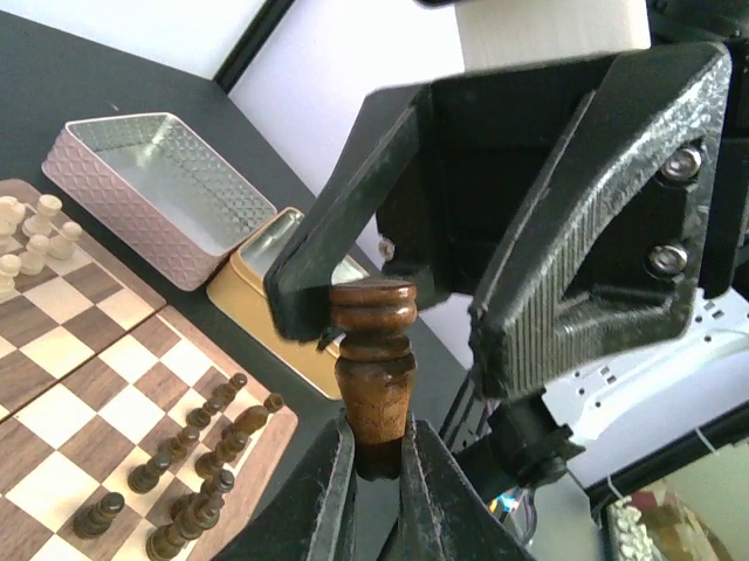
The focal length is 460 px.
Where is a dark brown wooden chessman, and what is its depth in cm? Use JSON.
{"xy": [372, 310], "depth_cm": 8.1}
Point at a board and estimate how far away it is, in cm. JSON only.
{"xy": [71, 447], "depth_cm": 24.9}
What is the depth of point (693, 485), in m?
2.260
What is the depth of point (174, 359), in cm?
33.6
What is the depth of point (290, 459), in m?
0.384
